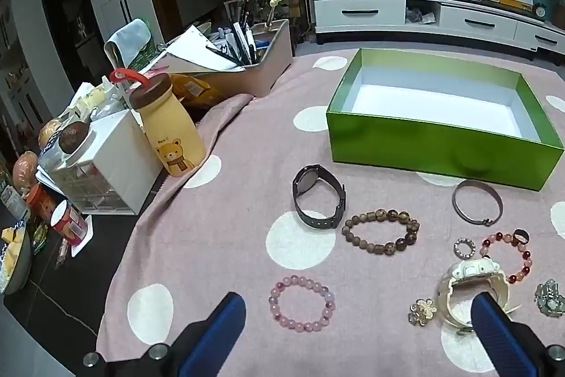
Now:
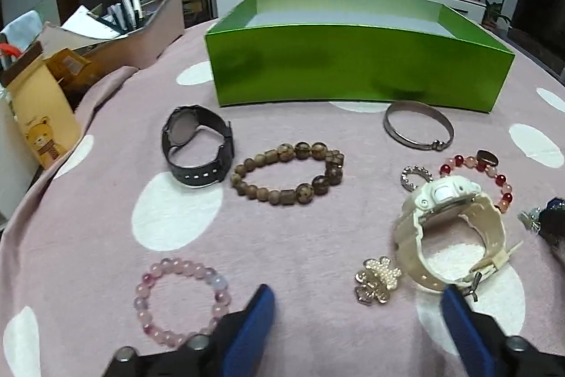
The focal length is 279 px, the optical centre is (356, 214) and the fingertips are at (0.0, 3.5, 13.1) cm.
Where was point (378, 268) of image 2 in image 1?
[424, 305]
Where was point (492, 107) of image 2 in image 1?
[542, 186]
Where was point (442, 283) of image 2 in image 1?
[458, 322]
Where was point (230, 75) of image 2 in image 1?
[344, 143]
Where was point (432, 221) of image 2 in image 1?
[464, 282]
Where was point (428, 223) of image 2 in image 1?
[461, 283]
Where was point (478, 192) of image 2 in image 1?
[496, 270]
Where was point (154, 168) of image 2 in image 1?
[283, 206]
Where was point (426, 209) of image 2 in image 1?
[458, 278]
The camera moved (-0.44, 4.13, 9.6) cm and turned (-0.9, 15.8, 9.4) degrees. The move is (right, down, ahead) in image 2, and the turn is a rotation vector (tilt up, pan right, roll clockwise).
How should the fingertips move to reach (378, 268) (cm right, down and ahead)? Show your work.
Same point in image 1: (424, 305)
Lens distortion: too large to triangulate
Depth ≈ 13.4 cm
Right of the camera = (x - centre x) · depth / focal length = (378 - 356) · 13.4 / 279 = 1.1 cm
Down from the camera = (y - centre y) · depth / focal length = (268 - 214) · 13.4 / 279 = 2.6 cm
From the fingertips = (right, down, depth) - fingertips = (1.1, 2.6, 13.4) - (0.0, 3.5, 13.1) = (1.1, -0.9, 0.3) cm
Would closing now pinch that exact spot? maybe
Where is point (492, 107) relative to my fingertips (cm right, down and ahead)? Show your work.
Same point in image 1: (542, 186)
Lens distortion: too large to triangulate
Depth ≈ 25.3 cm
Right of the camera ≈ 14.3 cm
Down from the camera ≈ -11.3 cm
From the fingertips = (right, down, depth) - fingertips = (14.3, -11.3, 25.3) - (0.0, 3.5, 13.1) = (14.3, -14.8, 12.2) cm
Would closing now pinch that exact spot? no
